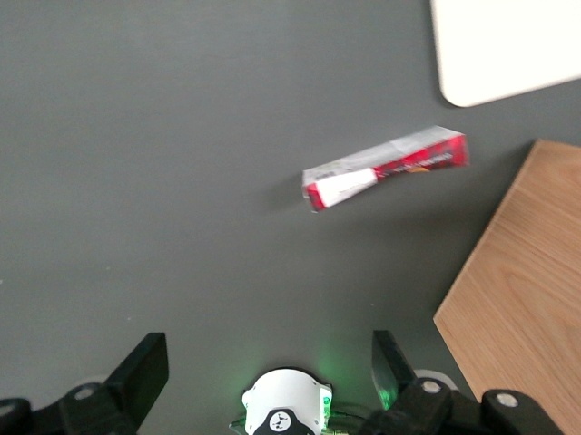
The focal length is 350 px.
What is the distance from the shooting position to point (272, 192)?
0.57m

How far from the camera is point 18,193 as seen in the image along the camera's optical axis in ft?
1.92

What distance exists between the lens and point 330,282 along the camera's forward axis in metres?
0.63

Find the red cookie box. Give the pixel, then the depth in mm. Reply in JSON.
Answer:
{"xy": [386, 168], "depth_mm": 446}

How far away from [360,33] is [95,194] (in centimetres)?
48.2

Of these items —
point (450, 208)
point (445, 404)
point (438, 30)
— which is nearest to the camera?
point (445, 404)

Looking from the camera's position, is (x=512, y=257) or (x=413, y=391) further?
(x=512, y=257)

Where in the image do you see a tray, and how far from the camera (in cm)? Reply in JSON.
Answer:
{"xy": [507, 45], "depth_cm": 48.0}

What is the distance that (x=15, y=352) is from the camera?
0.72m

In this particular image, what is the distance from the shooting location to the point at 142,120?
53.4cm

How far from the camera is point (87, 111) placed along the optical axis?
53.1 cm

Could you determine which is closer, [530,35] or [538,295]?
[538,295]

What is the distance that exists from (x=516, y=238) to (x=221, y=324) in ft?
1.71

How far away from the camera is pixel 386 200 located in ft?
1.88

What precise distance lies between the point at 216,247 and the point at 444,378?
52.7 cm

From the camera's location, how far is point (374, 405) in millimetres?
747

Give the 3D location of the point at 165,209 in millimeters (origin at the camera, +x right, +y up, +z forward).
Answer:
(-214, 21, 589)

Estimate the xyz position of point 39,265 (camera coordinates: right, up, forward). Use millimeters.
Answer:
(-463, -80, 638)

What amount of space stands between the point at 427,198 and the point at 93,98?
0.54 meters
